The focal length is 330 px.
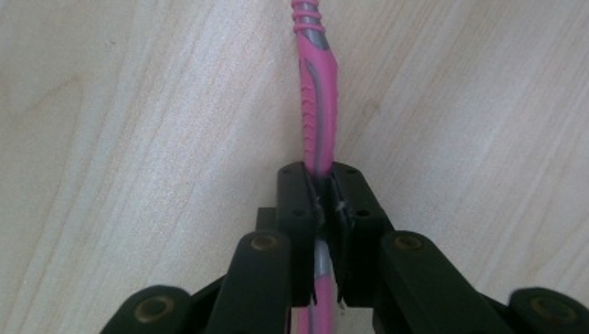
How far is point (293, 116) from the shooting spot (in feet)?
0.36

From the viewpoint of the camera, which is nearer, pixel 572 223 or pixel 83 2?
pixel 83 2

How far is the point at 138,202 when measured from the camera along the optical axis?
0.11 m

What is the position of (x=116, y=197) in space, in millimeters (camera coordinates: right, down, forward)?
(-59, 10, 108)

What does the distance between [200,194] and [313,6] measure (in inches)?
2.73

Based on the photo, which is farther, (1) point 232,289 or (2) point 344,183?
(2) point 344,183

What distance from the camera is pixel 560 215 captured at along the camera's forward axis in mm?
122

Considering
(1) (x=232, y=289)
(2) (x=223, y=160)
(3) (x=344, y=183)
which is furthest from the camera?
(2) (x=223, y=160)

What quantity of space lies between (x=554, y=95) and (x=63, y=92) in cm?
16.5

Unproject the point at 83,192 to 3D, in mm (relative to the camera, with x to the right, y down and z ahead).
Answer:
(-70, 9, 107)

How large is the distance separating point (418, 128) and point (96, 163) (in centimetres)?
10.9

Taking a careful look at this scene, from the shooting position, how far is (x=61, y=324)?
0.11 metres

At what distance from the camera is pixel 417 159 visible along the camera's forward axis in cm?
11.6

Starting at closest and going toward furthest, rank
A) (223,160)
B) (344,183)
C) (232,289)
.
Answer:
1. (232,289)
2. (344,183)
3. (223,160)

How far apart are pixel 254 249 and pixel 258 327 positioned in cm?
1.9

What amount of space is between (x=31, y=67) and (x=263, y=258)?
3.88 inches

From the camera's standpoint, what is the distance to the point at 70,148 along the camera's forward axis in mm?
105

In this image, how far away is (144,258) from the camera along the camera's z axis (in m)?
0.11

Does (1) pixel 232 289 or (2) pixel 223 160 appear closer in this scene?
(1) pixel 232 289

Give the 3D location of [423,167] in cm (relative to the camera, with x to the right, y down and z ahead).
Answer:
(4.5, 0.0, 11.6)

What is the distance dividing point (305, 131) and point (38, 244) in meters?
0.10

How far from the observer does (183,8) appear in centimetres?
10.4

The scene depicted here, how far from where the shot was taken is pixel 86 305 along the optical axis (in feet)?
0.37
